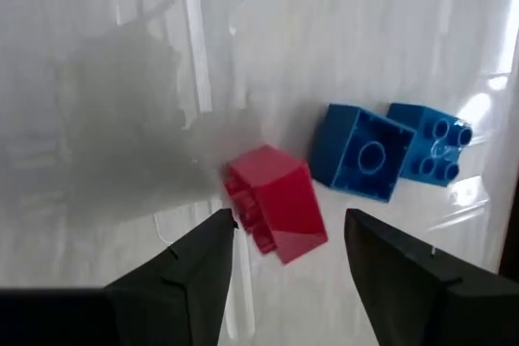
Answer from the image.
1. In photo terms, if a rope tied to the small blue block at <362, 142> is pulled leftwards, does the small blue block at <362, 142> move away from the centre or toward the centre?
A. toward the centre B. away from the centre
A.
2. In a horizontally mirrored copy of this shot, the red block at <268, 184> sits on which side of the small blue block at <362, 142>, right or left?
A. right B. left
A.
